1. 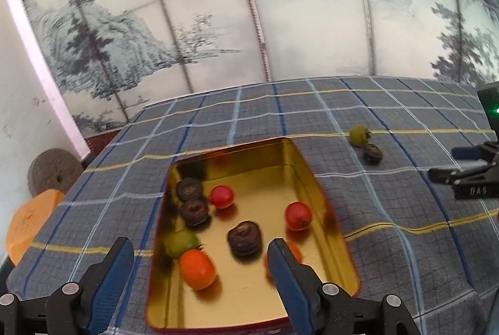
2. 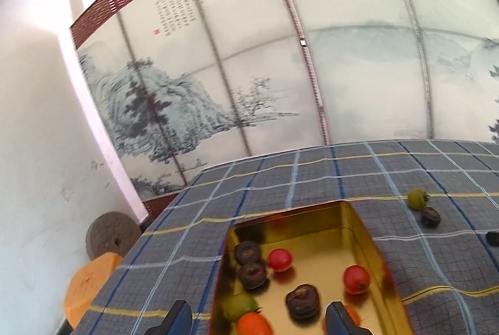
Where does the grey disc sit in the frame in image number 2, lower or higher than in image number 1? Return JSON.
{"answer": "lower"}

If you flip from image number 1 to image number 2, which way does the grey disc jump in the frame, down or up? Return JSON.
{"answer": "down"}

